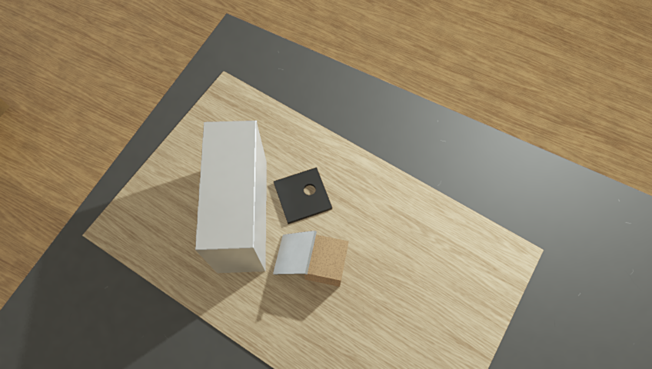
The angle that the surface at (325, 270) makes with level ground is 0°.
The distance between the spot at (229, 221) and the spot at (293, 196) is 6.9 inches.
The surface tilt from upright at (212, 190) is 90°.
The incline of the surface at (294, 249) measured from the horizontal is 47°.
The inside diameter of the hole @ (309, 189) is 0.8 inches.
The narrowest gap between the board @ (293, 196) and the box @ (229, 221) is 0.5 inches.
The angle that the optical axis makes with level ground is 68°.
